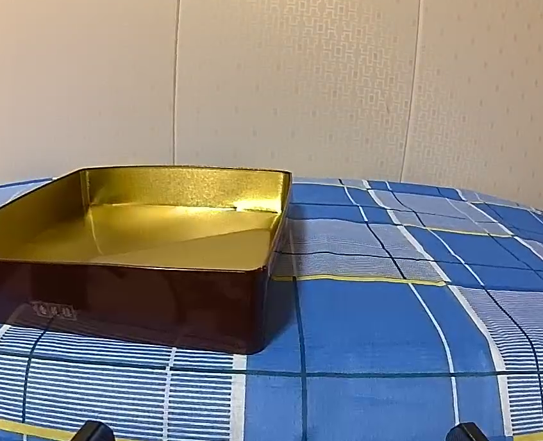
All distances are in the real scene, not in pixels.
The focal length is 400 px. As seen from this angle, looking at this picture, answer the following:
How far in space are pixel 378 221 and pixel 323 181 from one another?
6.91 inches

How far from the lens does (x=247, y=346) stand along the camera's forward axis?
0.667 ft

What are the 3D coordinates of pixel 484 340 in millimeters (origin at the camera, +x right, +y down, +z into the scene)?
(140, 72, 222)

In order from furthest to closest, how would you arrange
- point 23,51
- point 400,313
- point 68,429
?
point 23,51 → point 400,313 → point 68,429

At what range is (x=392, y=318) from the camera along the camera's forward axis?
0.790 ft

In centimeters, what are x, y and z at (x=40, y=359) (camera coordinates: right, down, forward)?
(-13.5, 7.4, 19.0)

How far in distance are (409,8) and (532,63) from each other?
0.252m

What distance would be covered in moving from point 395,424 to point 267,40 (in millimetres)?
547

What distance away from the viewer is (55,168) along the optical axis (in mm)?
605

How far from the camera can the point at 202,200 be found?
444mm

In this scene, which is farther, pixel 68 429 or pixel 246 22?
pixel 246 22

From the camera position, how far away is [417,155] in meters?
0.621

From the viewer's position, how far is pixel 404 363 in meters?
0.205

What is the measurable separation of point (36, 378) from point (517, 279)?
0.388m

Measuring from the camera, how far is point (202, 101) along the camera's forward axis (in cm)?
58.8

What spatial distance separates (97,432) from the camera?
0.085 meters

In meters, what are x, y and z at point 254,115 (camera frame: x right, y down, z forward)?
(-0.027, -0.164, 0.597)

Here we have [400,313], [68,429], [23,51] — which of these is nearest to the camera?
[68,429]

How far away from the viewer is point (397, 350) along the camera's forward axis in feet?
0.698

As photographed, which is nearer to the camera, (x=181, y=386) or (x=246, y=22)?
(x=181, y=386)

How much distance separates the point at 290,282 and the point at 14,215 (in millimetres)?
268

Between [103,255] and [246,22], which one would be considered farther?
[246,22]

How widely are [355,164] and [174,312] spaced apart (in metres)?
0.485
